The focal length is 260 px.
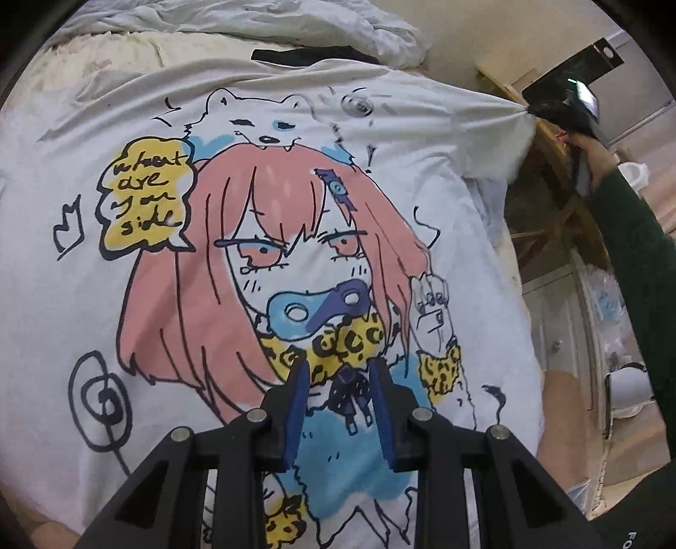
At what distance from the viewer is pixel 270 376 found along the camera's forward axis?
0.15 m

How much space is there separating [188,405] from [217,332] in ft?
0.15

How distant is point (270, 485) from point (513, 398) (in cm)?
29.1

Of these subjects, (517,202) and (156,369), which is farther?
(517,202)

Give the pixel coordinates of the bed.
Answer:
[127, 51]

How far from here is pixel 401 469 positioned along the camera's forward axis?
0.208 ft

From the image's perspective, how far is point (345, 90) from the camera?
0.30 meters

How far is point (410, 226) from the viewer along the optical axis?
0.855ft

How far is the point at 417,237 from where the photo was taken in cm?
25.9

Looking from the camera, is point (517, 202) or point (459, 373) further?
point (517, 202)

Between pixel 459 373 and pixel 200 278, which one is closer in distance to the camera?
pixel 200 278

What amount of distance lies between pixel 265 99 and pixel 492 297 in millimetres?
369

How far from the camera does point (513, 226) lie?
3.670ft

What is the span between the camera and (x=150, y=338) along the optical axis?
0.12m

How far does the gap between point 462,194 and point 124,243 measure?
39.6cm

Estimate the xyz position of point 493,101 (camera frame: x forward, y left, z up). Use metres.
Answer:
(0.326, -0.289, 0.354)

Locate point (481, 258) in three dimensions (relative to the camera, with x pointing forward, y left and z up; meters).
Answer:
(0.302, -0.184, 0.042)

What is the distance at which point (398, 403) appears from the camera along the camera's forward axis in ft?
0.28
